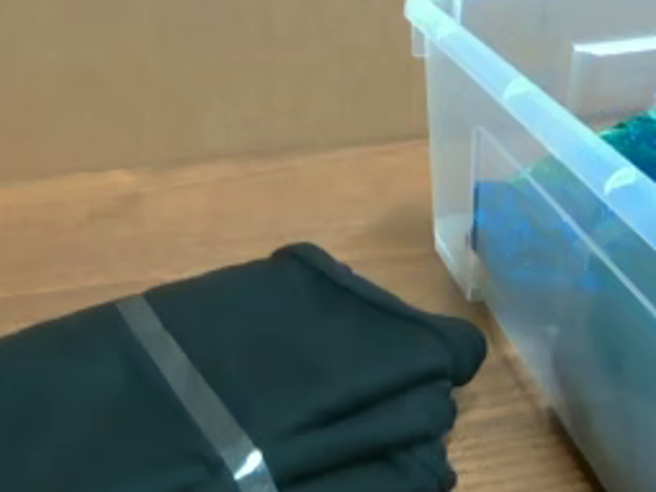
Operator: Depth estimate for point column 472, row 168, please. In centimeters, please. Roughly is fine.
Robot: 39 centimeters
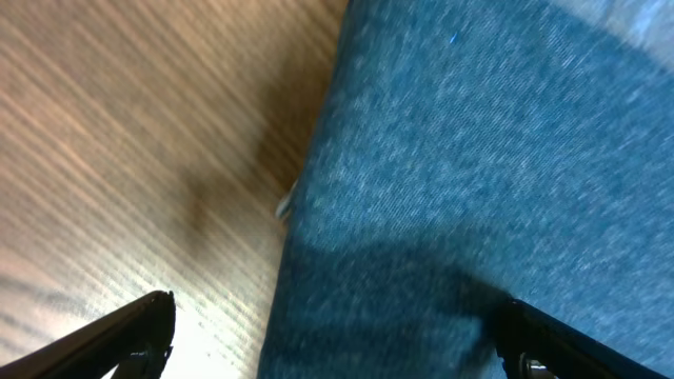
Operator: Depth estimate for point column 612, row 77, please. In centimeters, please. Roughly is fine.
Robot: 8 centimeters
